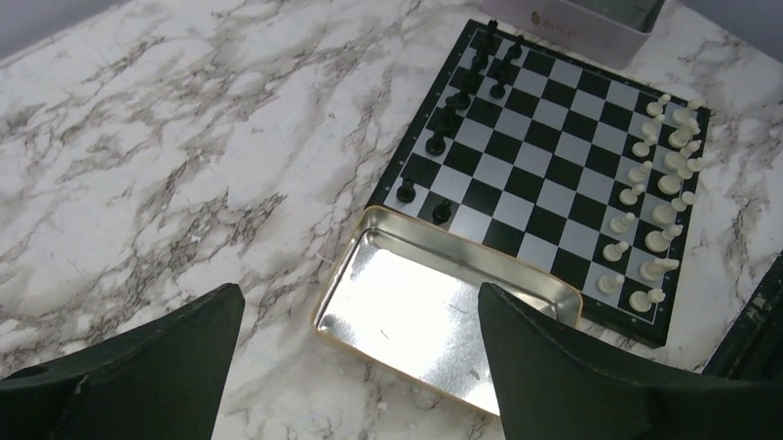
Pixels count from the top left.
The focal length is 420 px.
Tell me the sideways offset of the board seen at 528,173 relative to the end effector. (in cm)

15.5 centimeters to the right

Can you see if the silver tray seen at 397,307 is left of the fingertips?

No

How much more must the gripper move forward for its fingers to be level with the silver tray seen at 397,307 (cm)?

10.9 centimeters

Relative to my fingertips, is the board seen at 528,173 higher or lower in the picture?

Higher

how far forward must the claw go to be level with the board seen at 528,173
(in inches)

9.1 inches

